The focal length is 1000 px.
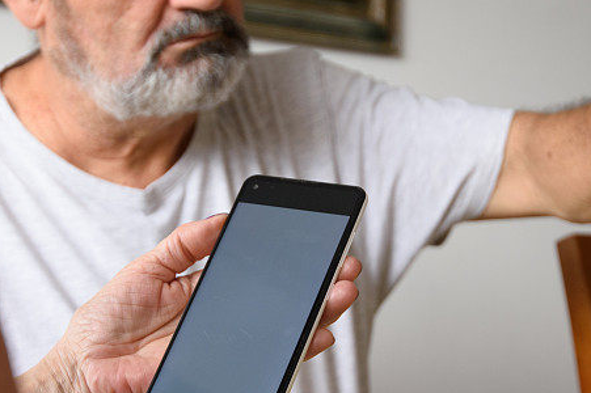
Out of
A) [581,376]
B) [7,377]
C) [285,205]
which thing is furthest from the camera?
[581,376]

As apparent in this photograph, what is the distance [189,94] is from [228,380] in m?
0.67

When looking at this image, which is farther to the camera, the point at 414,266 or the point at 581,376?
the point at 414,266

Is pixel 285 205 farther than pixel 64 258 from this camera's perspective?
No

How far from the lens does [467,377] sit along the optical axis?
7.09 ft

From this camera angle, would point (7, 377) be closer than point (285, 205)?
Yes

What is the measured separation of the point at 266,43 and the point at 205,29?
0.66 metres

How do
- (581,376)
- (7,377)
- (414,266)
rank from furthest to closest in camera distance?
(414,266) → (581,376) → (7,377)

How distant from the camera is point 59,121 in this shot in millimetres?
1393

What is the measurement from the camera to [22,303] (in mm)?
1319

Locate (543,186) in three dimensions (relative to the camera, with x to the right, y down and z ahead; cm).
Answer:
(35, -1, 138)

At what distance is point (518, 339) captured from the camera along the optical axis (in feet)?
7.37

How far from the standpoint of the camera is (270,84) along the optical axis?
1.52m

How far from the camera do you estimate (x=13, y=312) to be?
1317 millimetres

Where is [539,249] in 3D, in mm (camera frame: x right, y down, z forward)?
(561, 122, 2271)

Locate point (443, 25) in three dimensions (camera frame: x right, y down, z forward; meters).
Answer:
(0.33, -0.38, 2.20)

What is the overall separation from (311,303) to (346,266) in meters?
0.05

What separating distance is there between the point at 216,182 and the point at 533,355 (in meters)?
1.15

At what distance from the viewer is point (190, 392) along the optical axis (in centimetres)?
72

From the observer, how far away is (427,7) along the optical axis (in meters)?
2.18

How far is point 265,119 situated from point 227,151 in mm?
82

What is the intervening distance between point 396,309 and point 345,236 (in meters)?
1.34

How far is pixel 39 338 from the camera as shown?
1.31m
